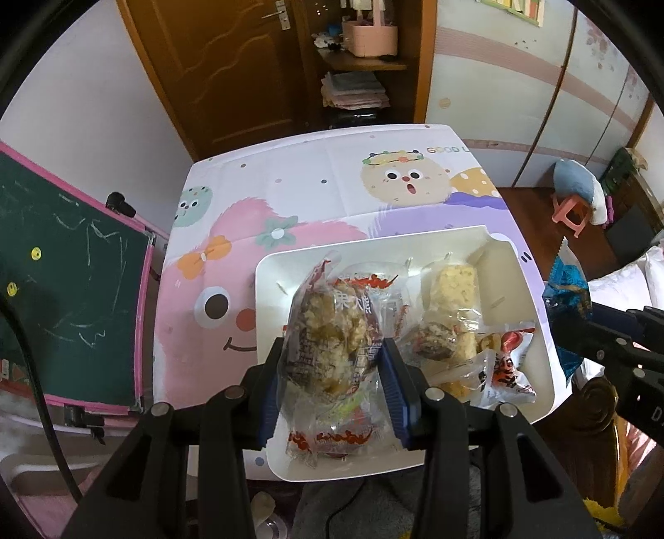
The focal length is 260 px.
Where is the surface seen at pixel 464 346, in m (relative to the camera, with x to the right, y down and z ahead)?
(0.156, 0.077, 0.263)

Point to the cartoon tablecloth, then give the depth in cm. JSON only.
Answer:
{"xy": [290, 194], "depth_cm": 44.2}

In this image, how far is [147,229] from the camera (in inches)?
23.71

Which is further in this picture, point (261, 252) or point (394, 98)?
point (394, 98)

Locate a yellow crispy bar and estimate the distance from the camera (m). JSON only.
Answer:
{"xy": [452, 286], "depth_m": 0.291}

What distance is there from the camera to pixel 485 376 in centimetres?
22.2

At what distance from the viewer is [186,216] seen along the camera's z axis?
1.490 feet

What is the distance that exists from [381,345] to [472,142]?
4.154 ft

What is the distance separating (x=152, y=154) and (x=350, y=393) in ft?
4.85

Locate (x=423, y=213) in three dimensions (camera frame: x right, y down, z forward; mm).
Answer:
(155, -114, 398)

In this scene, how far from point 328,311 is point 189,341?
0.34 m

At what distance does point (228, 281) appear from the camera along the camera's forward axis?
0.38 m

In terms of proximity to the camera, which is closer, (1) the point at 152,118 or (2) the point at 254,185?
(2) the point at 254,185

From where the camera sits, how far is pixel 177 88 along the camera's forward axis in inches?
37.54

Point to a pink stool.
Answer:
(575,216)

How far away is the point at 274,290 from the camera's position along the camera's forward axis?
0.32 meters

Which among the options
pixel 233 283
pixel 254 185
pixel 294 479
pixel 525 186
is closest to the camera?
pixel 294 479

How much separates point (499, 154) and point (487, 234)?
1161 millimetres

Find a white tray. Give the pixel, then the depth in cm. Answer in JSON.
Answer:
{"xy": [499, 283], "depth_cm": 29.3}

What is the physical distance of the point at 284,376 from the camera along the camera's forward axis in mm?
103

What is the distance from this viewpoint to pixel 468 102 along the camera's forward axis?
0.75 meters

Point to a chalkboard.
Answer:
[62,290]
